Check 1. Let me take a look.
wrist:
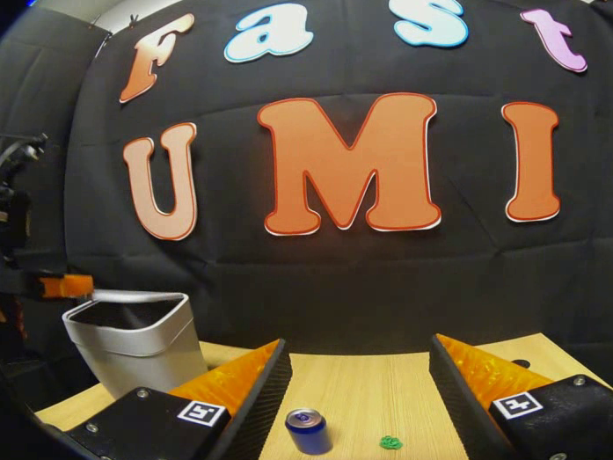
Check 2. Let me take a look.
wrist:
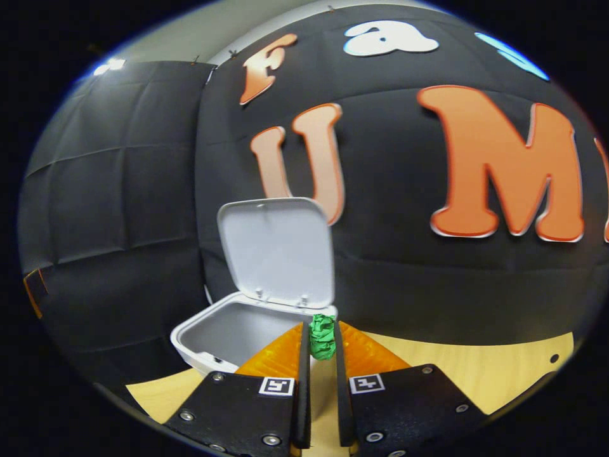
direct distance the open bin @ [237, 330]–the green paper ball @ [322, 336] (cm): 30.2
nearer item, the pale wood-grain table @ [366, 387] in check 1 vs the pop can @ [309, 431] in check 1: pop can
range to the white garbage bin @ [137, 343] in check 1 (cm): 32.1
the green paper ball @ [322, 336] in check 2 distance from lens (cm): 12.3
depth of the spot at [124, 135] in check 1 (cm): 65.4
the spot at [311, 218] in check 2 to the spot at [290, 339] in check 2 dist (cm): 19.0
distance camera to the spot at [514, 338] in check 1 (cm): 57.6
